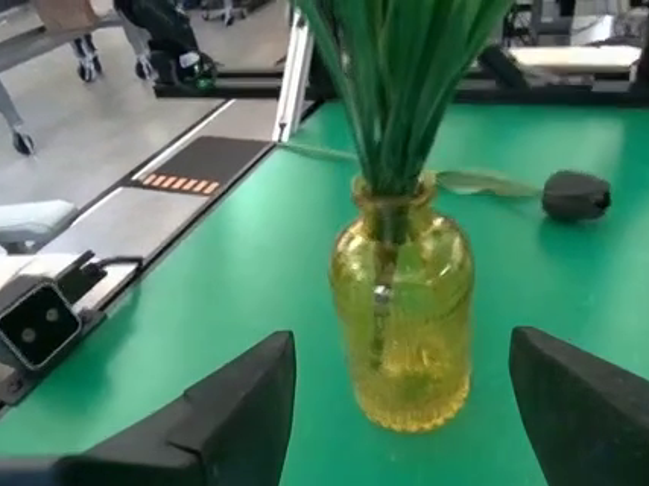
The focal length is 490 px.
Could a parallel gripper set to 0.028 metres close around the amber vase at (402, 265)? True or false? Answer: False.
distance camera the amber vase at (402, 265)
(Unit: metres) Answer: 0.182 metres.
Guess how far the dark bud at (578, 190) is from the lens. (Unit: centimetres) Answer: 34.1 centimetres.
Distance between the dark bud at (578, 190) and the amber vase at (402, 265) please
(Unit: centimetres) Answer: 21.8 centimetres.
